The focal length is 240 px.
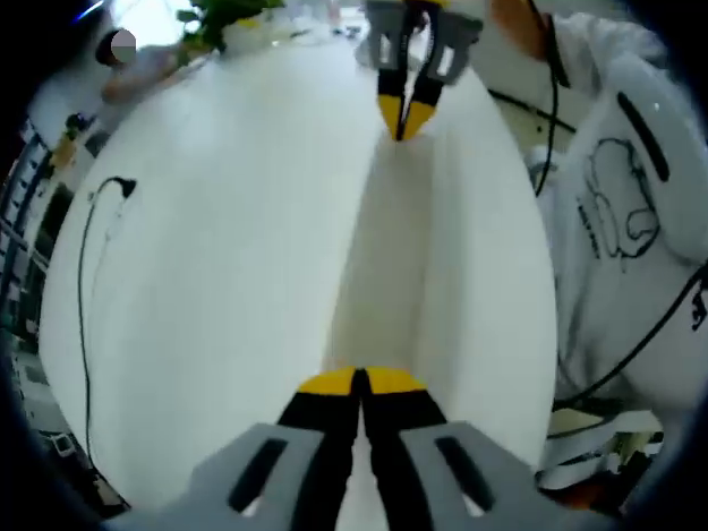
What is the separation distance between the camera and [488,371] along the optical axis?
150 millimetres

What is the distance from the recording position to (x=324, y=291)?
181mm

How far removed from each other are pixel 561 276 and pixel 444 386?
18.0 cm

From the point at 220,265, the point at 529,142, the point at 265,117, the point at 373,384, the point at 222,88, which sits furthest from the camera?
the point at 529,142

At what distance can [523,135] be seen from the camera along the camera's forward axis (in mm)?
1337

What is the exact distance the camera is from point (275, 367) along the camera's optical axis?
0.160m

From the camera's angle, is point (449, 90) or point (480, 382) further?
point (449, 90)

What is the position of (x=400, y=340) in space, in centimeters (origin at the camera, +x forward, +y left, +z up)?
(16.4, -3.3, -5.4)

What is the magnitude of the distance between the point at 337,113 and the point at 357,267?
218 millimetres

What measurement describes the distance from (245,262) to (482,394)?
8.84 inches

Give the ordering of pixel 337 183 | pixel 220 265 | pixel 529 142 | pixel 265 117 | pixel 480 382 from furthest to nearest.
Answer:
pixel 529 142 > pixel 265 117 > pixel 337 183 > pixel 220 265 > pixel 480 382

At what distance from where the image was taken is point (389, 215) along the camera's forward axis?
0.663ft

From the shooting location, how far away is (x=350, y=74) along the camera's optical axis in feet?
1.045

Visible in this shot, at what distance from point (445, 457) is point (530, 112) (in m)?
2.790

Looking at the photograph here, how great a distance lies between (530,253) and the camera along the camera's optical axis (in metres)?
0.183

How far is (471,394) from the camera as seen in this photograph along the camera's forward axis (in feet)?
0.474

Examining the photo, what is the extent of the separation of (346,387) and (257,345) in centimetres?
10.5

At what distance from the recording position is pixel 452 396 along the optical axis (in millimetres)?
146

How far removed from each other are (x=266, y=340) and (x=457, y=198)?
0.691 feet

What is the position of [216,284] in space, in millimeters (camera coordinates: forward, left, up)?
(186, 122, -17)

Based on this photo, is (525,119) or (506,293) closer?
(506,293)

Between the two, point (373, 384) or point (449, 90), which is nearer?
point (373, 384)

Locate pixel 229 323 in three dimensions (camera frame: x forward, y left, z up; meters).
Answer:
(0.173, 0.104, -0.048)
